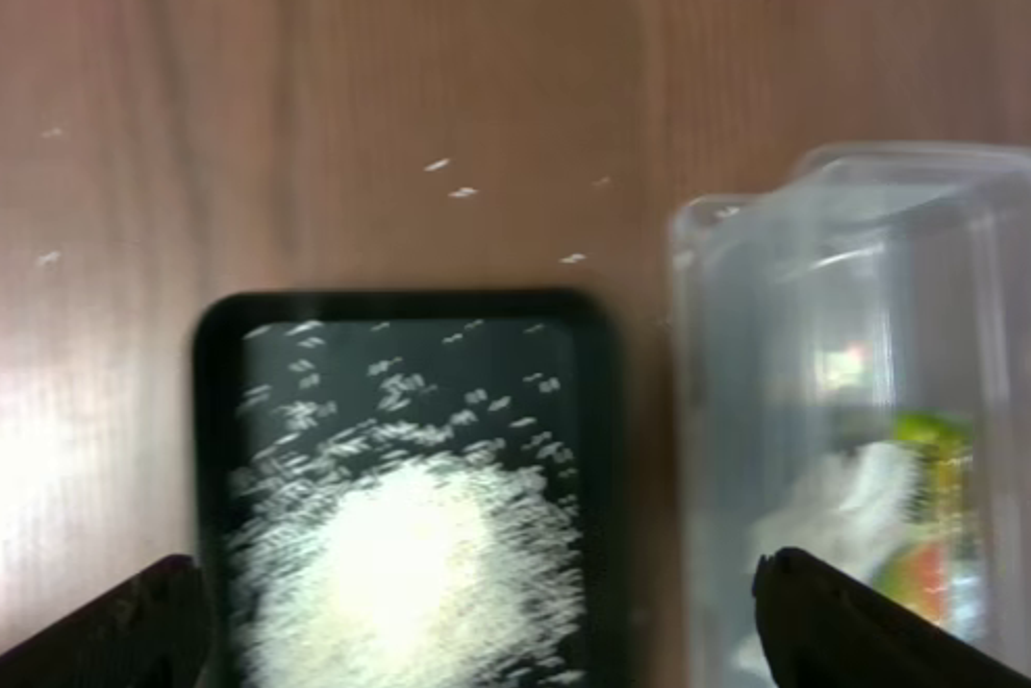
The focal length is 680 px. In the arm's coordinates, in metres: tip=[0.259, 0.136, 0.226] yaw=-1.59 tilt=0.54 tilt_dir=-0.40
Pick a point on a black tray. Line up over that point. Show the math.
Black tray: pixel (475, 340)
Going straight down, the gripper lands at: (365, 440)
Gap right in the image ≈ 0.053 m
Gap up in the image ≈ 0.049 m
Image right, in the arm's axes = (cos(yaw), sin(yaw)) = (cos(-1.59), sin(-1.59)) = (-0.019, -1.000)
Image up, in the arm's axes = (-sin(yaw), cos(yaw)) = (1.000, -0.019)
Move = gap right × image right + gap up × image up = 0.053 × (-0.019, -1.000) + 0.049 × (1.000, -0.019) = (0.048, -0.054) m
Goal = tip + move = (0.259, 0.136) + (0.048, -0.054) = (0.307, 0.082) m
Distance to move = √(0.048² + (-0.054)²) = 0.072 m
Lined up before moving (within 0.02 m)? 0.072 ≥ 0.02, so no
